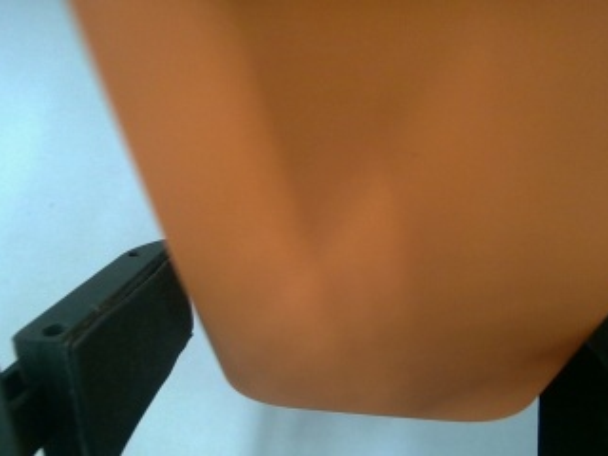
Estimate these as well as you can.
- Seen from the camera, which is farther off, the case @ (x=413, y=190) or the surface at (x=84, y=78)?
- the surface at (x=84, y=78)
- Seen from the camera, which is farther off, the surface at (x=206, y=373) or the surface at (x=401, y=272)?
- the surface at (x=206, y=373)
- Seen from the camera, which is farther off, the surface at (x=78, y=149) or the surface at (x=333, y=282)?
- the surface at (x=78, y=149)
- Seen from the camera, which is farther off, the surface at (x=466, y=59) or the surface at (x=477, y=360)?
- the surface at (x=477, y=360)
